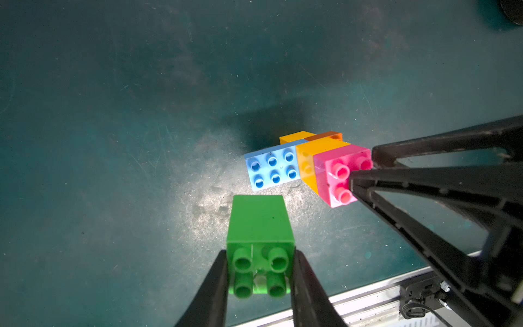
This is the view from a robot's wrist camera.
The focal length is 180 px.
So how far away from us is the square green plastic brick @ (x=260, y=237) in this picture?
9 cm
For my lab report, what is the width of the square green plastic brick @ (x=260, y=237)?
3 cm
